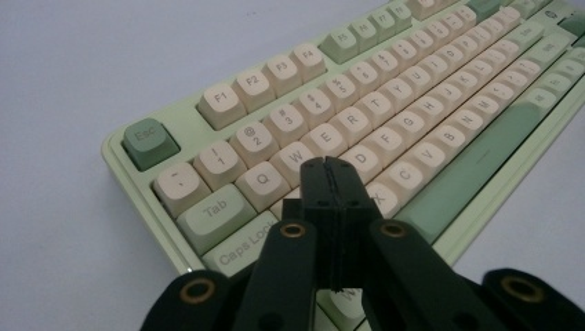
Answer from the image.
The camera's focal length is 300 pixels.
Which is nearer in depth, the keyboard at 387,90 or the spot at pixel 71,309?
the spot at pixel 71,309

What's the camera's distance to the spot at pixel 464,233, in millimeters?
130 mm

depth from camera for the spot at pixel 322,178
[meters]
0.088 m

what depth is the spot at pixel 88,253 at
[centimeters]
13.6 cm

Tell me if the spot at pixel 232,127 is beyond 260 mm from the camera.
nope

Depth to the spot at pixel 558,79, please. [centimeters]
18.9 cm

